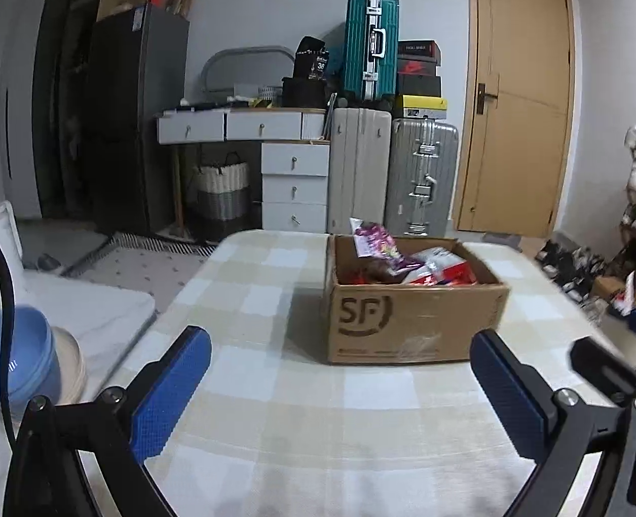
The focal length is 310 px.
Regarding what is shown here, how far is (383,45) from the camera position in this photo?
1.40 m

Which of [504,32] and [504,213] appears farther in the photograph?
[504,213]

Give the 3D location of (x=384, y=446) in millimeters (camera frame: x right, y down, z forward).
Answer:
(69, 208, 294)

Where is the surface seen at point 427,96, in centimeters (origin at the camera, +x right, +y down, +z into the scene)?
(64.4, -96.5, 160.2)

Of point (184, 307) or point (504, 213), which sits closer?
point (184, 307)

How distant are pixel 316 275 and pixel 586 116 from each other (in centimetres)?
284.9

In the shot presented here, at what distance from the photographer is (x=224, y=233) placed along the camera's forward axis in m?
1.94

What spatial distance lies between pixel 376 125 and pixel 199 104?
4.182 ft

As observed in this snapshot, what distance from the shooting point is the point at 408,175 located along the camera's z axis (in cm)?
164.7

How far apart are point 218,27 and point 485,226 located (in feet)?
8.89

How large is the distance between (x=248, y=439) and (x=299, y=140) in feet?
5.26

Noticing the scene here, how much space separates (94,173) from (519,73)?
3.44 m

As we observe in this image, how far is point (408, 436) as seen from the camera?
11.97 inches

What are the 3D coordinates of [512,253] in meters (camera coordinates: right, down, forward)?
(0.552, -0.007, 0.768)

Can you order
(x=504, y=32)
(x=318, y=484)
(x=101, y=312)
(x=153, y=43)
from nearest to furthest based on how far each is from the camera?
(x=318, y=484) < (x=101, y=312) < (x=153, y=43) < (x=504, y=32)

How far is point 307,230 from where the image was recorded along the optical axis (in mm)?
1887

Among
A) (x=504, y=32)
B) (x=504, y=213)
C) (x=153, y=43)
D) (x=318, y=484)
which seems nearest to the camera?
(x=318, y=484)

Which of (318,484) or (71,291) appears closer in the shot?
(318,484)

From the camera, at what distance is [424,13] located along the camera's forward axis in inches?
66.09

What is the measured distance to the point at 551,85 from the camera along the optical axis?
1813 millimetres

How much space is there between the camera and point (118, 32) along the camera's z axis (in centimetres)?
134.4

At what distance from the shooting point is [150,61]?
1463mm

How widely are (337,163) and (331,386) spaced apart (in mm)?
1461
